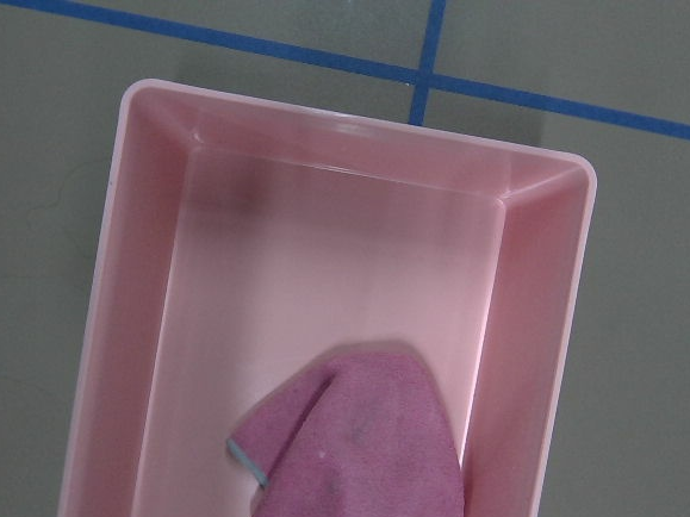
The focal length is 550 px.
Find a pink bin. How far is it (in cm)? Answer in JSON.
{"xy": [154, 299], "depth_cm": 35.4}
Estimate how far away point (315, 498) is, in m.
0.35
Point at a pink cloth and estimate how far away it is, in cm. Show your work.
Position in the image: (354, 459)
Edges: (236, 458), (457, 458)
Apparent span = 457 - 236 = 221 px
Physical span ≈ 15.0 cm
Depth = focal length * physical span / apparent span = 550 * 15.0 / 221 = 37.3 cm
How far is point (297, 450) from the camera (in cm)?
36.1
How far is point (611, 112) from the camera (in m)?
0.38
